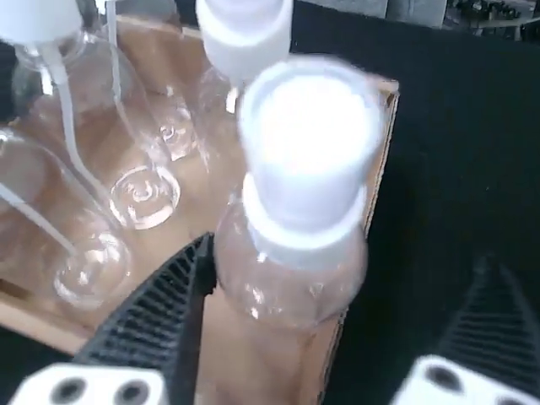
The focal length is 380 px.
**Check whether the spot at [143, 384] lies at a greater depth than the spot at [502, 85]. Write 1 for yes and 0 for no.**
0

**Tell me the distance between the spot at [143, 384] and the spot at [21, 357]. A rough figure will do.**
13 cm

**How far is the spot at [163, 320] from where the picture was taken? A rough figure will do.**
10 cm

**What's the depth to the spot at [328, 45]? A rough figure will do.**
25 cm

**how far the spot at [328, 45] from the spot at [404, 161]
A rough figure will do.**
10 cm

